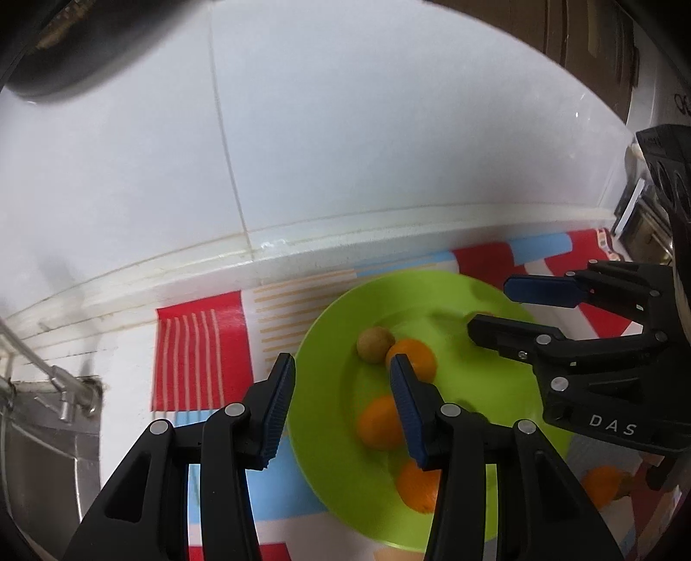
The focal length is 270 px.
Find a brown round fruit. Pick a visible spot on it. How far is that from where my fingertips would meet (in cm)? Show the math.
Where the fingertips would meet: pixel (341, 361), depth ≈ 13.1 cm
Brown round fruit: pixel (374, 344), depth ≈ 17.4 cm
Forward = object depth − fingertip depth = 17.4 − 13.1 = 4.3 cm
Right of the fingertips ≈ 2.2 cm
Down from the fingertips ≈ -0.1 cm
Total distance = √(forward² + right² + down²) = √(4.3² + 2.2² + (-0.1)²) = 4.8 cm
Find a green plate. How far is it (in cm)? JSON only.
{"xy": [332, 345], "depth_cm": 18.3}
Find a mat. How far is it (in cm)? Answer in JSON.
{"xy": [199, 358], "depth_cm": 18.3}
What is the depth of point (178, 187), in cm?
15.2
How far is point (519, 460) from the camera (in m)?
0.05
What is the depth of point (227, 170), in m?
0.16
